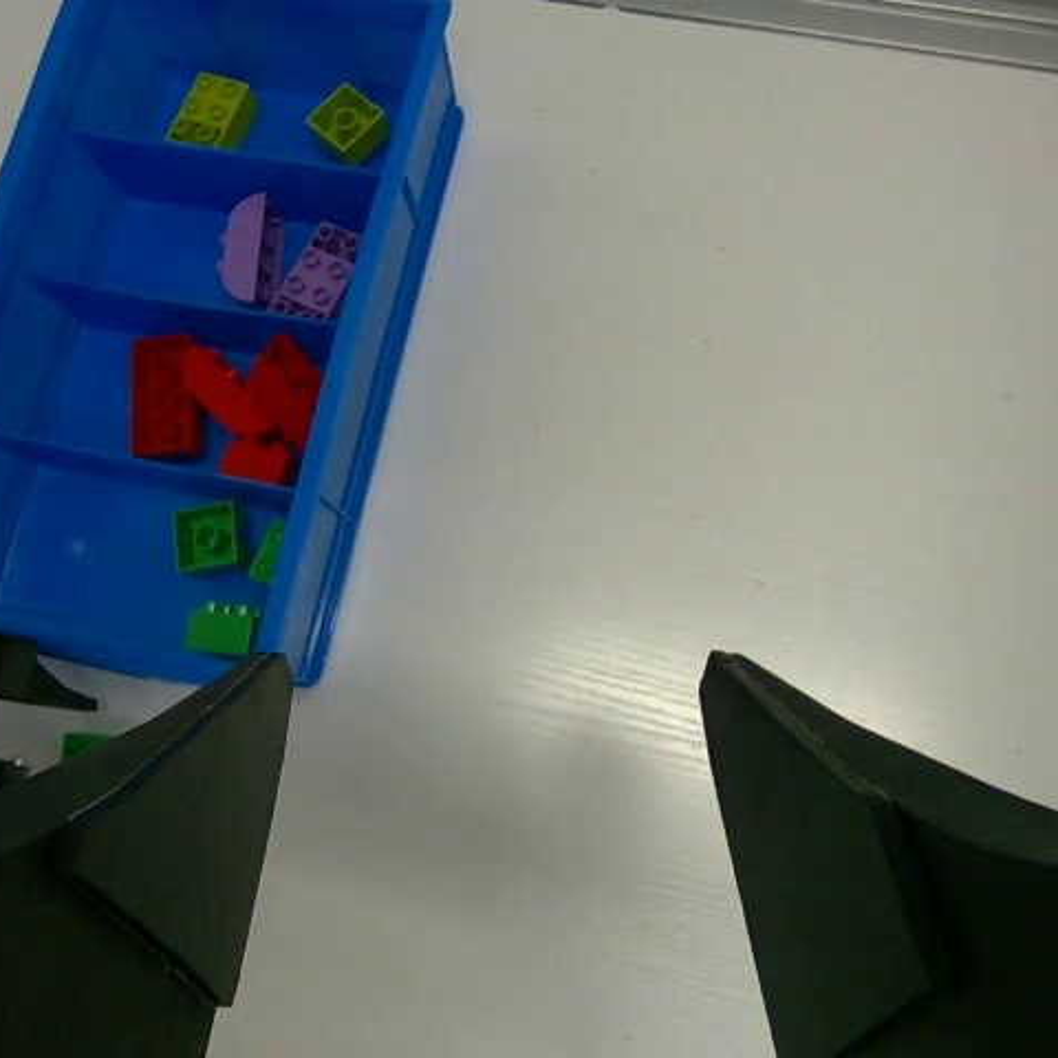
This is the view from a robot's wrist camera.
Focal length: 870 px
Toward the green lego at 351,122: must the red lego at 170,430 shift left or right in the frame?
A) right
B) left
A
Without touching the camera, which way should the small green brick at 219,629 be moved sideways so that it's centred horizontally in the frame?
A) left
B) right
B
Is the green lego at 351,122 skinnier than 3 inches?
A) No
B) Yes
B
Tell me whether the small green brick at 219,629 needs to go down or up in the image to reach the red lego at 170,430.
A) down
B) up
B
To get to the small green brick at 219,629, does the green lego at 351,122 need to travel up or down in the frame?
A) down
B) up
A
